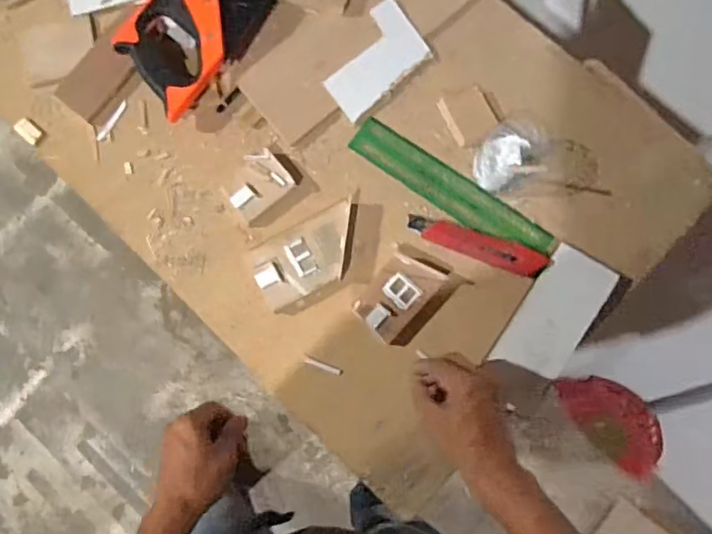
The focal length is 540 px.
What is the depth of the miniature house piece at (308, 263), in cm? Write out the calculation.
Edges: (251, 268), (353, 215)
Actual span across the view ~ 13.4 cm
Apparent span = sqrt((353 - 251)**2 + (268 - 215)**2) = 115 px
Distance from the camera = focal length * actual span / apparent span = 540 * 13.4 / 115 = 62.9 cm
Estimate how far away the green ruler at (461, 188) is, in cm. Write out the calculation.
Edges: (358, 128), (551, 256)
Actual span across the view ~ 27.3 cm
Apparent span = sqrt((551 - 358)**2 + (256 - 128)**2) = 232 px
Distance from the camera = focal length * actual span / apparent span = 540 * 27.3 / 232 = 63.5 cm
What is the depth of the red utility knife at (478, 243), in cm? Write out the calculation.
Edges: (407, 223), (545, 269)
Actual span across the view ~ 16.8 cm
Apparent span = sqrt((545 - 407)**2 + (269 - 223)**2) = 145 px
Distance from the camera = focal length * actual span / apparent span = 540 * 16.8 / 145 = 62.6 cm
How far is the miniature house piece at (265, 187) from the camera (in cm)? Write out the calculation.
Edges: (231, 208), (293, 162)
Actual span across the view ~ 9.1 cm
Apparent span = sqrt((293 - 231)**2 + (208 - 162)**2) = 77 px
Distance from the camera = focal length * actual span / apparent span = 540 * 9.1 / 77 = 63.8 cm
